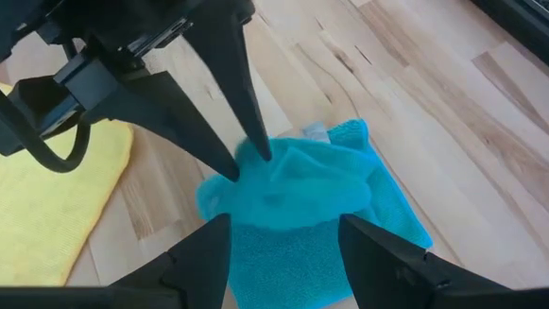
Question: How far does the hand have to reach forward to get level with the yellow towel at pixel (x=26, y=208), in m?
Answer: ~0.173 m

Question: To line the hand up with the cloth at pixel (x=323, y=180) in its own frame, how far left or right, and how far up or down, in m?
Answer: Right 0.039 m, down 0.029 m

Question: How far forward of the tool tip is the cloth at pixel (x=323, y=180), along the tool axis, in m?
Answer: ~0.115 m

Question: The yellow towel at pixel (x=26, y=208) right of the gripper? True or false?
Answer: False

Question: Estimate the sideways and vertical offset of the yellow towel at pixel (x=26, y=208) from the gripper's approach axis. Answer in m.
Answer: Left 0.238 m, down 0.083 m

